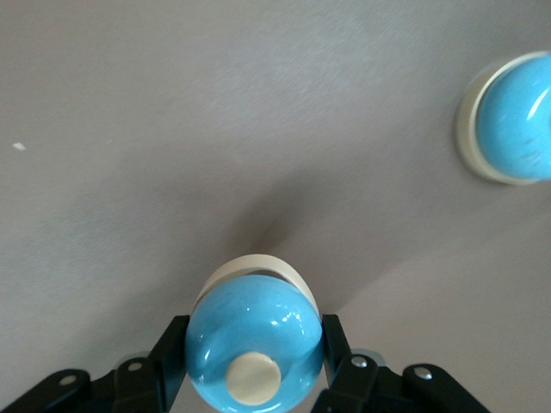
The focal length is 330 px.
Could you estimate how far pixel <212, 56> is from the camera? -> ~6.5 inches
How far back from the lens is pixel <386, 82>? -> ~6.7 inches
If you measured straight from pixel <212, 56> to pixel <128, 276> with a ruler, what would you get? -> ~5.0 inches
